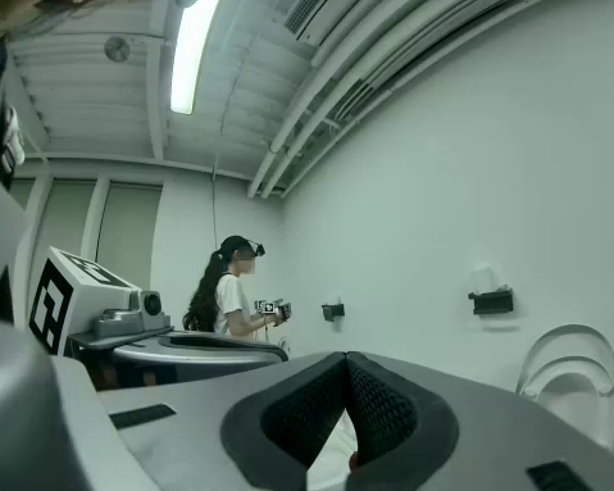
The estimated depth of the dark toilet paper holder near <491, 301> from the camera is 1.9ft.
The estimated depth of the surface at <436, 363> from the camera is 2.6ft.
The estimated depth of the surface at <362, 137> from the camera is 4.8ft.
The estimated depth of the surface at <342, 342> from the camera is 4.9ft.
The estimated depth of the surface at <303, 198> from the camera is 7.5ft.
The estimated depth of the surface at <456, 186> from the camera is 2.6ft.
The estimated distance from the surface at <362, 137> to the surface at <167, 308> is 8.5ft.
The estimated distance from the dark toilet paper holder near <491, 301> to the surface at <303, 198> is 6.8ft.
